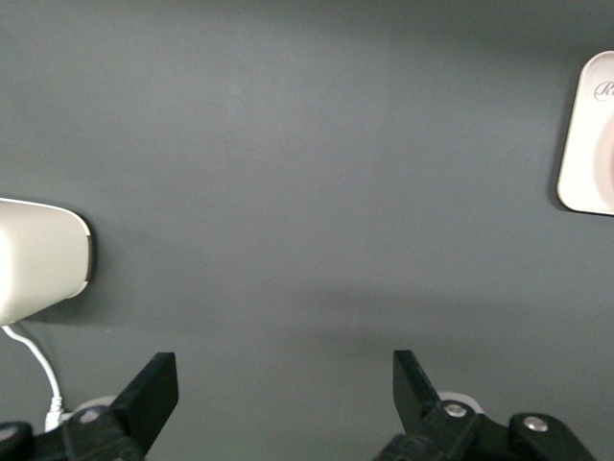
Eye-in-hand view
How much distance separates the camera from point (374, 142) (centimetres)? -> about 53.0cm
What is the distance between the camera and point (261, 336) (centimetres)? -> about 57.1cm
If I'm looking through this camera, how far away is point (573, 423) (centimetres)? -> about 58.6cm
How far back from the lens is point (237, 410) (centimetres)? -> about 58.8cm
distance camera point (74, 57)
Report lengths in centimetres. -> about 51.4cm
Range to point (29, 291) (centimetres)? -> about 42.2cm
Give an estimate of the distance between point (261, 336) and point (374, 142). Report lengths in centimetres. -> about 33.5cm
